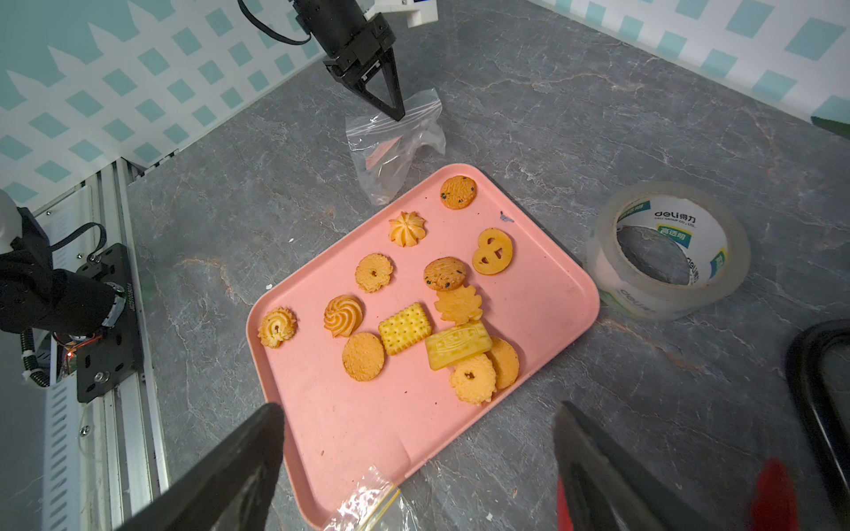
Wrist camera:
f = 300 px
### If I widen the canvas only on the side where the swirled cookie seen at 343,312 lies relative to the gripper, do I extend the left or right edge?
1. left
2. right
1. left

### Would a sideways shift to the camera's left take the gripper toward or away from the plain round cookie seen at 364,349?
1. away from
2. toward
2. toward

